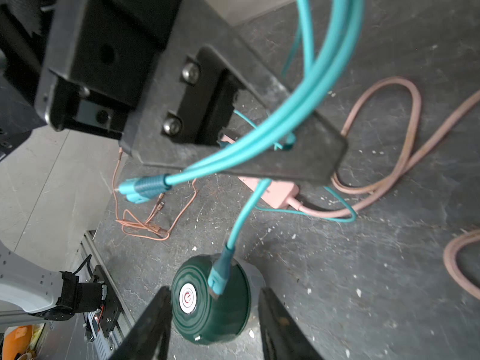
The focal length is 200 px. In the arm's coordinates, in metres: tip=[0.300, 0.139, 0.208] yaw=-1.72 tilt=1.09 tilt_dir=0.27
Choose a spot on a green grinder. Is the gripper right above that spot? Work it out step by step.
Green grinder: at (211, 320)
Spot straight below the gripper: (324, 294)
Error right in the picture ≈ -0.081 m
Error up in the picture ≈ -0.021 m
Picture right, in the arm's axes = (cos(yaw), sin(yaw)) = (cos(-1.72), sin(-1.72)) = (-0.149, -0.989)
Picture up, in the arm's axes = (-sin(yaw), cos(yaw)) = (0.989, -0.149)
Move = error right × picture right + error up × picture up = -0.081 × (-0.149, -0.989) + (-0.021) × (0.989, -0.149) = (-0.009, 0.083) m
Target = tip + move = (0.300, 0.139) + (-0.009, 0.083) = (0.291, 0.222) m
Length of the move = √((-0.009)² + 0.083²) = 0.083 m
Lined up (within 0.02 m)? 0.083 ≥ 0.02, so no
